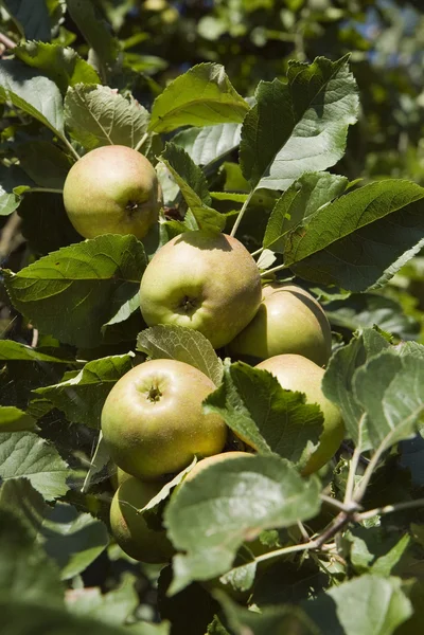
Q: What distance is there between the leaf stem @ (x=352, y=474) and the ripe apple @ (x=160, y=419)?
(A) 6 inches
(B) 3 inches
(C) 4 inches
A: C
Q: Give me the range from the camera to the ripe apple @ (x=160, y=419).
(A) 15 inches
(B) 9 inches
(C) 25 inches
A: C
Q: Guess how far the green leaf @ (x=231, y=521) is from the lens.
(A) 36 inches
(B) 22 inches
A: B
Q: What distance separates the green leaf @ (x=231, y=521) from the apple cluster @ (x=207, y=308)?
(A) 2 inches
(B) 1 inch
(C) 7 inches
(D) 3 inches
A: C
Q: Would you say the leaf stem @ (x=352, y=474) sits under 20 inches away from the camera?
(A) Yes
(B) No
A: B
